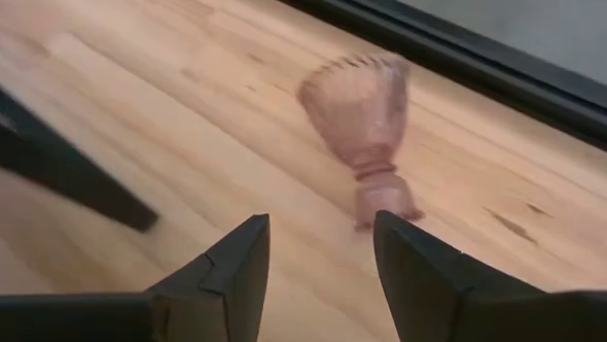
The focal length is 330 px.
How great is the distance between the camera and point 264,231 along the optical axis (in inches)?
3.50

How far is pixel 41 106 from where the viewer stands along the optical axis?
25.3cm

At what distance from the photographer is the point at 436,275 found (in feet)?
0.230

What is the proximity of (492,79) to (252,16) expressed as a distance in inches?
7.84

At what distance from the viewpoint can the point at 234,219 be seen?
21.4 cm

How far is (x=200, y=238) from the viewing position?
0.687ft

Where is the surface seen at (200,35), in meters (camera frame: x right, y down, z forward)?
(-0.088, -0.116, 0.281)

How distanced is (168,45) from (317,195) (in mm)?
182

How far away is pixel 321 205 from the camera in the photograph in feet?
0.713

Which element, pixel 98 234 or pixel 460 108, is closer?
pixel 98 234

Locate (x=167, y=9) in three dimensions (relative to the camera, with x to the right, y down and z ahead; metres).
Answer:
(-0.123, -0.145, 0.295)

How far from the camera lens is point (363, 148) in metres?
0.194

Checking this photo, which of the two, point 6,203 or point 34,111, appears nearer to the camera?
point 6,203

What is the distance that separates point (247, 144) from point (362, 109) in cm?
8.7

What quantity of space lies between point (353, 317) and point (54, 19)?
353 mm

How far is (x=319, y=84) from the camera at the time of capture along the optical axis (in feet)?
0.653

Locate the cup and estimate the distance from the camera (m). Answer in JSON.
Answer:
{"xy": [363, 125], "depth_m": 0.192}
